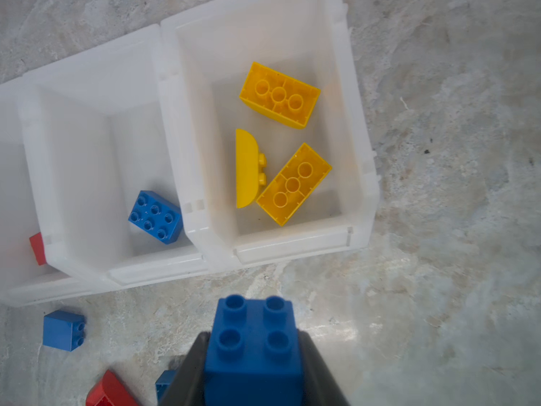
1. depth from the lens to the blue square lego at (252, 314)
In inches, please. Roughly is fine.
Approx. 3 inches
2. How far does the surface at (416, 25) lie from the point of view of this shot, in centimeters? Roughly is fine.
Approx. 22 centimeters
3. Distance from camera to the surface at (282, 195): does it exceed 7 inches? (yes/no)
Yes
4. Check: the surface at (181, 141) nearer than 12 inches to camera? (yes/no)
Yes
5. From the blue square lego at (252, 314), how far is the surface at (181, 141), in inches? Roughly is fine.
Approx. 5 inches
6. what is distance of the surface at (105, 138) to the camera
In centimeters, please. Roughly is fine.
Approx. 25 centimeters
